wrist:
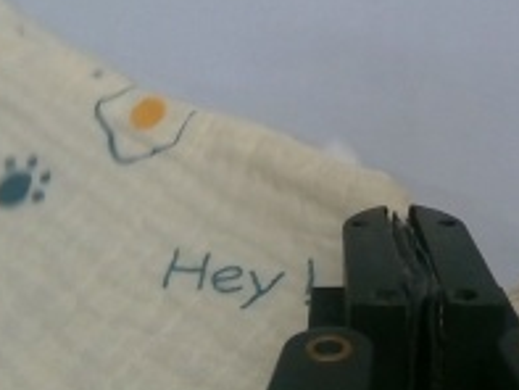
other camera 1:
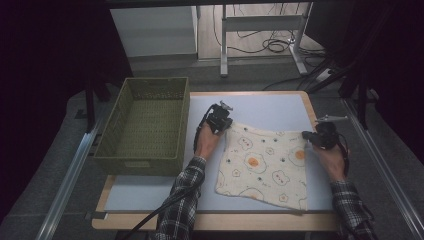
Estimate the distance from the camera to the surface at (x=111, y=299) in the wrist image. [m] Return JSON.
{"answer_m": 0.131}

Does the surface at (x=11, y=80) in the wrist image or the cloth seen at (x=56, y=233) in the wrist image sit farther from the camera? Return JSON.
{"answer": "surface at (x=11, y=80) in the wrist image"}

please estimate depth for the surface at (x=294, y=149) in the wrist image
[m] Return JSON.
{"answer_m": 0.148}

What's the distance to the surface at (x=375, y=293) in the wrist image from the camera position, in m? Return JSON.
{"answer_m": 0.078}

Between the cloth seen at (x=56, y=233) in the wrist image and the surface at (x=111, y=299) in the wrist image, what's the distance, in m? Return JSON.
{"answer_m": 0.027}

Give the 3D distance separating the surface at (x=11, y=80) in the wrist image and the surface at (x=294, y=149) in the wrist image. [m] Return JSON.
{"answer_m": 0.093}

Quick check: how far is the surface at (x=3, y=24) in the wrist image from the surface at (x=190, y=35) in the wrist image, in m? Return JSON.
{"answer_m": 0.061}

